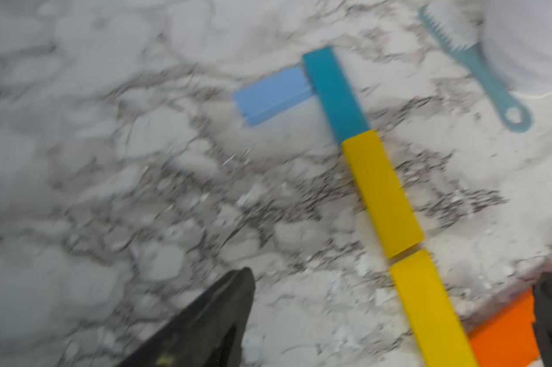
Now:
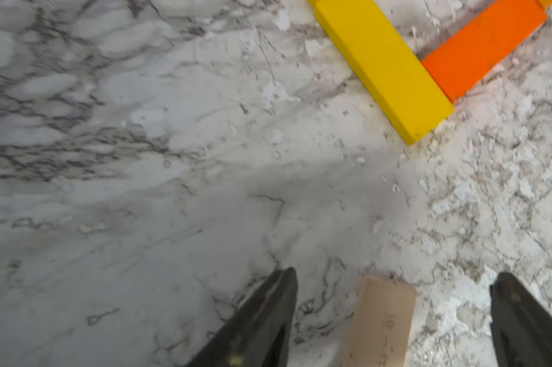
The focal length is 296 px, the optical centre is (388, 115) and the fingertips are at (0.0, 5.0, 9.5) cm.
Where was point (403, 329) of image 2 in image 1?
out of view
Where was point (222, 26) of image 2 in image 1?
[317, 264]
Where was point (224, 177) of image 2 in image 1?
out of view
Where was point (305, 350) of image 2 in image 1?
out of view
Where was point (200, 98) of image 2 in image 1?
[289, 331]
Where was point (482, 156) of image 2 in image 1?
out of view
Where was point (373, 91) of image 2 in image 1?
[424, 357]
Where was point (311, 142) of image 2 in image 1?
out of view
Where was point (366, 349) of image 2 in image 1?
out of view
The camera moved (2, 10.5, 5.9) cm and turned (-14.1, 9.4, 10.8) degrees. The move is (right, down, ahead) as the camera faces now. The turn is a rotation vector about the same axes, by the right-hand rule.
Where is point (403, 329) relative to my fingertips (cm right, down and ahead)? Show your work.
Match in image 1: out of view, so can't triangulate
Estimated depth ≈ 13.6 cm
Right of the camera ≈ 0.7 cm
Down from the camera ≈ 9.2 cm
From the fingertips = (right, down, depth) − fingertips = (0.7, 9.2, 13.6) − (0.0, 5.0, 9.5) = (0.7, 4.2, 4.1) cm
If I closed now, would that point be between the fingertips? no
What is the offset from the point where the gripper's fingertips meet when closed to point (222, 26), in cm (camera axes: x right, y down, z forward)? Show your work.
Match in image 1: (317, 264)
Lens distortion: small, but non-square pixels can throw off triangulation
Estimated depth ≈ 16.3 cm
Right of the camera ≈ -9.1 cm
Down from the camera ≈ -4.6 cm
From the fingertips = (right, down, depth) − fingertips = (-9.1, -4.6, 16.3) − (0.0, 5.0, 9.5) = (-9.1, -9.6, 6.8) cm
If I closed now, would that point be between the fingertips? no
